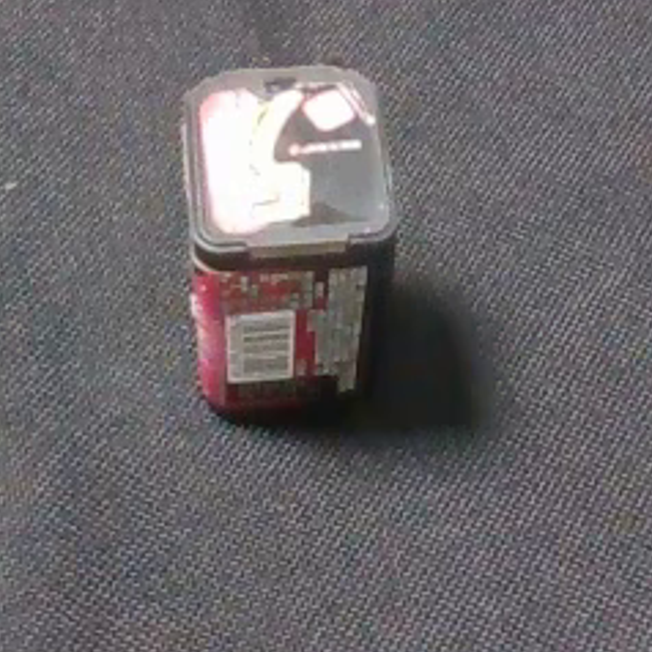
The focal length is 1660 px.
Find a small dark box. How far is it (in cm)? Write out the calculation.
Location: (294, 242)
Edge pixels: (189, 245), (397, 233)
Apparent size = √((397 − 189)² + (245 − 233)²) = 208 px
True size ≈ 4.2 cm
Distance = focal length × true size ÷ apparent size = 1660 × 4.2 ÷ 208 = 33.5 cm
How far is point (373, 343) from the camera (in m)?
0.38
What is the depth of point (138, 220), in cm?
42.6
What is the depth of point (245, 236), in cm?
33.3
